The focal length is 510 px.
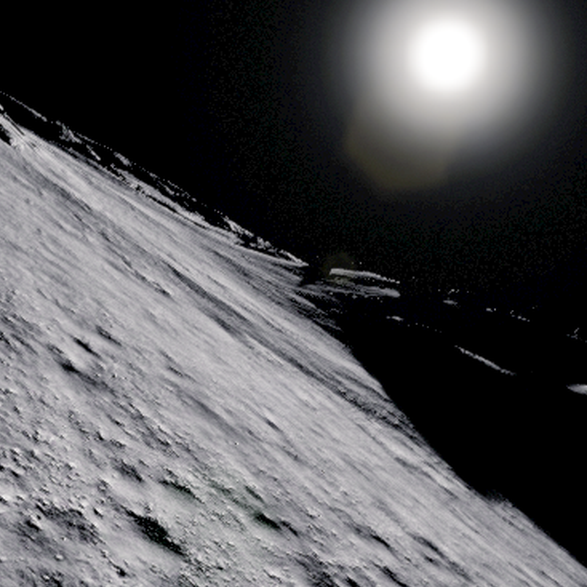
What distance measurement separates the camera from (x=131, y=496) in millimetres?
5210

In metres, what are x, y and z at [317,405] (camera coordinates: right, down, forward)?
(0.76, 3.47, 15.37)

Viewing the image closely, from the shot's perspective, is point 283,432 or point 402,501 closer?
point 283,432

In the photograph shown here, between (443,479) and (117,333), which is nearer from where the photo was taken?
(117,333)

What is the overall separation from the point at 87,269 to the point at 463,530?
37.4ft

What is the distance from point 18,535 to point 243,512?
3.06 m

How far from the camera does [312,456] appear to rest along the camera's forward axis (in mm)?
10300

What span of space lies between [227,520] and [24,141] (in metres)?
27.9

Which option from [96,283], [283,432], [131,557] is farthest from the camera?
[96,283]

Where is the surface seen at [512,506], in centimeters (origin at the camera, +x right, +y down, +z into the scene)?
(843, 822, 1882)

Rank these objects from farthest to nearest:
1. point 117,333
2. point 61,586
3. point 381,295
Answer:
1. point 381,295
2. point 117,333
3. point 61,586

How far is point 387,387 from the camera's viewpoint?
2853 centimetres

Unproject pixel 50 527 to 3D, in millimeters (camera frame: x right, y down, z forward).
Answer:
(-1967, 1915, 4122)

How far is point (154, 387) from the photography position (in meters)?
8.41

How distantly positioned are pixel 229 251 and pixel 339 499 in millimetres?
46309

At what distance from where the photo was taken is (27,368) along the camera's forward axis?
6405 millimetres

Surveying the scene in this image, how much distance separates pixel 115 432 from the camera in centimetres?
626

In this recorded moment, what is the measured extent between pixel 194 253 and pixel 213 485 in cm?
3013

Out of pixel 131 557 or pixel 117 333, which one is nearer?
pixel 131 557

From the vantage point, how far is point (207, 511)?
19.2 ft

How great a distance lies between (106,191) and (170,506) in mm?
35375

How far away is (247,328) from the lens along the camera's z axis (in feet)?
68.8

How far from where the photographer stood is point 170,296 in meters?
16.8
